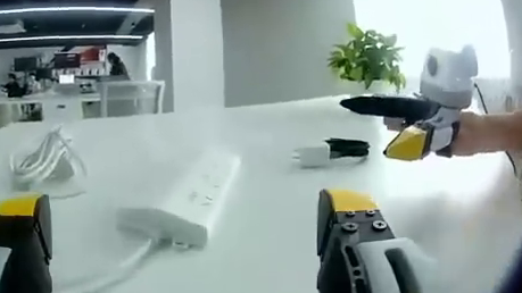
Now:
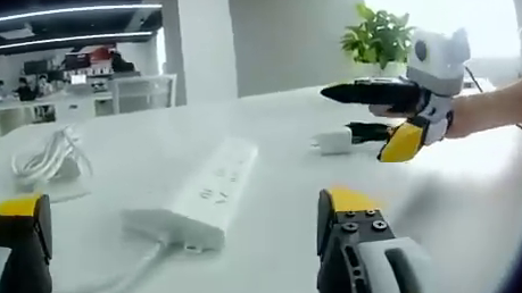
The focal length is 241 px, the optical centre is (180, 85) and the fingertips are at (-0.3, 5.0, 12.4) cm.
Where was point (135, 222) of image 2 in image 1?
[129, 219]
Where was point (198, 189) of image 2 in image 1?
[186, 191]
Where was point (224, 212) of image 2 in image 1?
[209, 214]
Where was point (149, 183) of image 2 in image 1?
[139, 185]
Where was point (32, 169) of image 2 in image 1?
[28, 168]
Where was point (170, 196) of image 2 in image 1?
[160, 197]
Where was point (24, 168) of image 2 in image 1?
[20, 167]
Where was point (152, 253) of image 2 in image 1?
[144, 248]
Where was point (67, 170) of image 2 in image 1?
[61, 170]
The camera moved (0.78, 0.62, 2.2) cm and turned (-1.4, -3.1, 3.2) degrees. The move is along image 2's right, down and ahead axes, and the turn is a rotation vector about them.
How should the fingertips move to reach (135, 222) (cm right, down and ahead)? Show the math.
In image 1: (129, 219)
Lens distortion: noticeable, but triangulation still works here
With the camera's turn undone = (129, 219) rotated by (1.4, 3.1, -3.2) degrees = (150, 212)
Parallax in x = 150 - 135 = 15 px
Pixels from centre = 150 - 180 = -30 px
Depth = (focal length × move right - pixels from centre × move ahead) / parallax = (241 × 0.78 - (-30) × 2.2) / 15 = (187.98 - (-66)) / 15 = 253.98 / 15 = 16.9 cm
Right of the camera ≈ -3.6 cm
Down from the camera ≈ 11.0 cm
Offset = (right, down, depth) - fingertips = (-3.6, 11.0, 16.9) - (-0.3, 5.0, 12.4) = (-3.3, 6.0, 4.5) cm
Between the fingers? no
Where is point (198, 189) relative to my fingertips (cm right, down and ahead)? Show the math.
In image 1: (186, 191)
Lens distortion: small
With the camera's turn undone = (186, 191) rotated by (1.4, 3.1, -3.2) degrees = (205, 184)
Parallax in x = 205 - 198 = 7 px, too small to triangulate
Depth ≈ 20.3 cm
Right of the camera ≈ 1.6 cm
Down from the camera ≈ 9.4 cm
Offset = (right, down, depth) - fingertips = (1.6, 9.4, 20.3) - (-0.3, 5.0, 12.4) = (1.9, 4.4, 7.9) cm
Between the fingers? no
